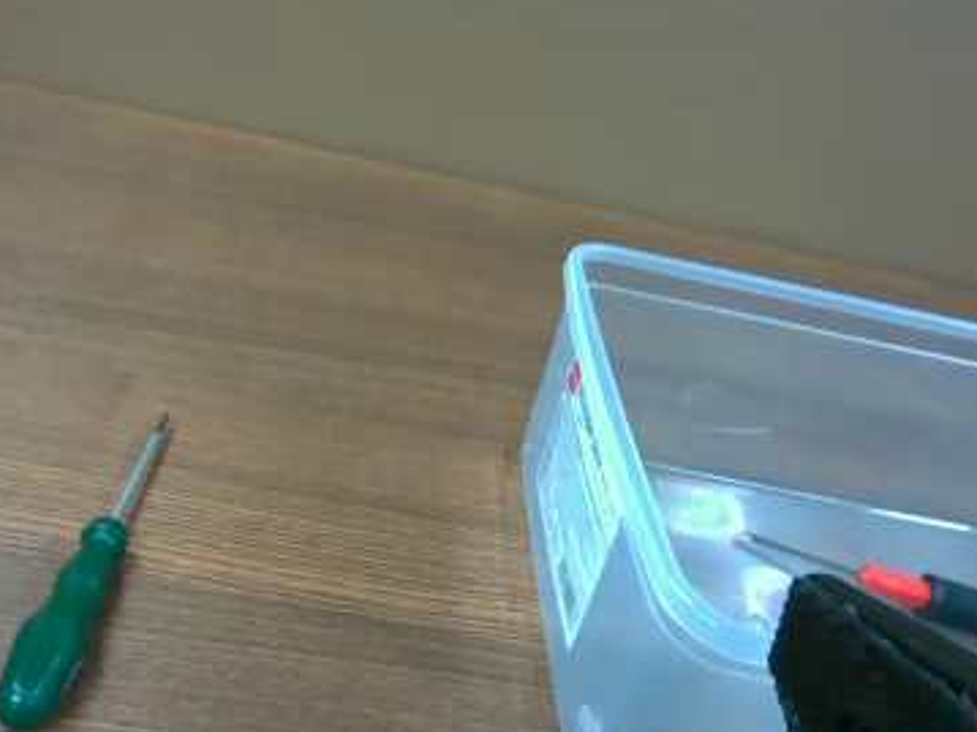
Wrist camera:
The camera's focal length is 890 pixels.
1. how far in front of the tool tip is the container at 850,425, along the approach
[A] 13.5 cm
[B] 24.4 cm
B
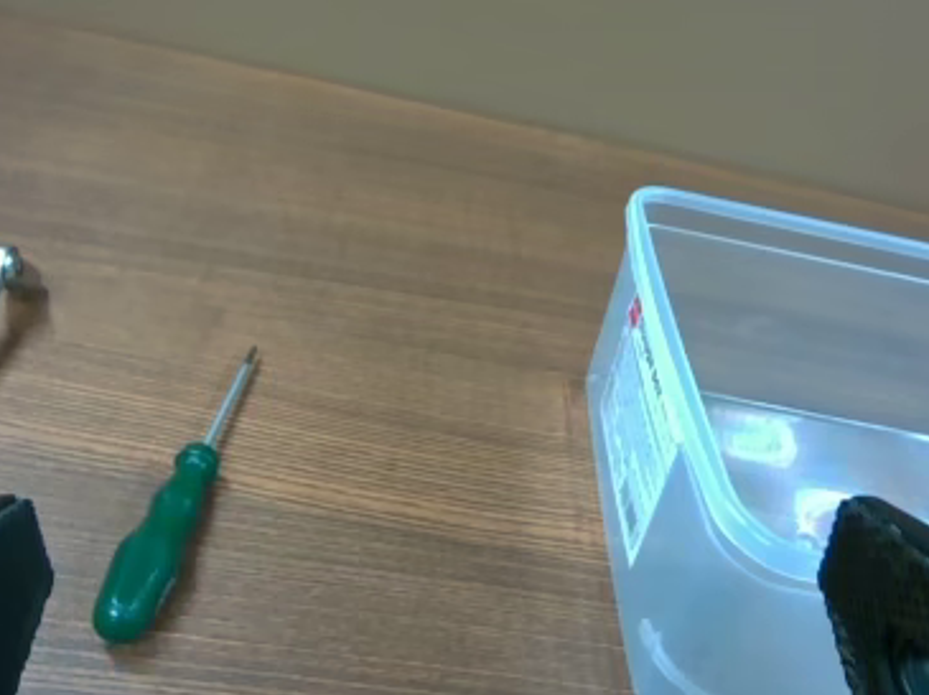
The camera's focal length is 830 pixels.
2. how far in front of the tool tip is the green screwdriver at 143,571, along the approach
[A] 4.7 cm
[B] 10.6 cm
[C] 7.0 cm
B
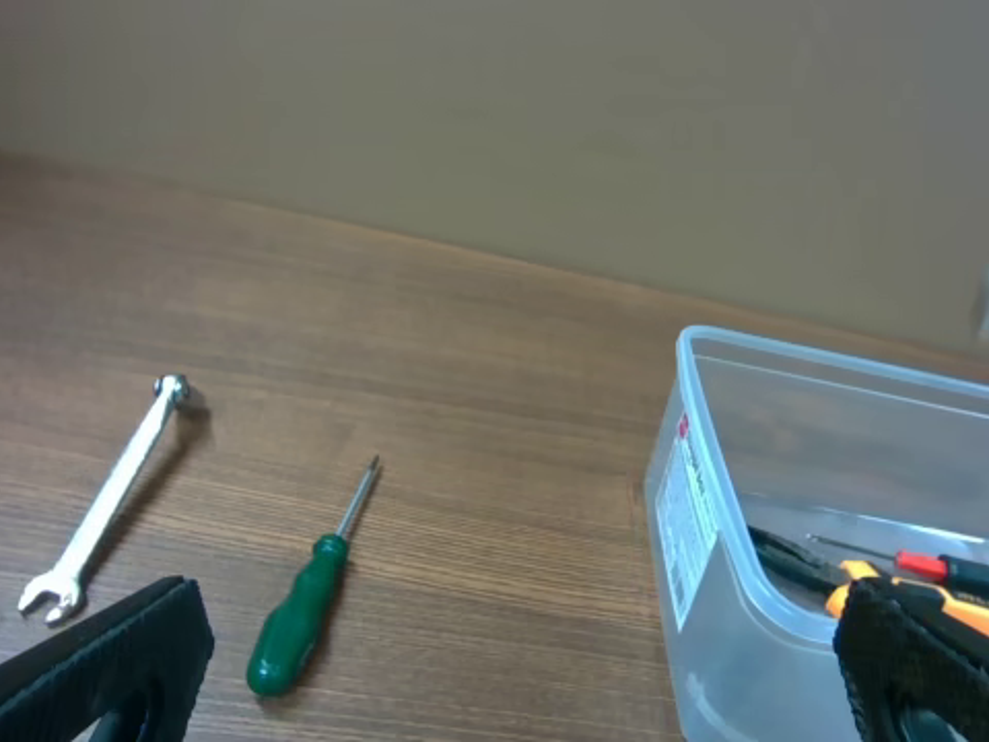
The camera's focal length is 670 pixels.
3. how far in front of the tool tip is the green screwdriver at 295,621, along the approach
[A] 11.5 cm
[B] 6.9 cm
A
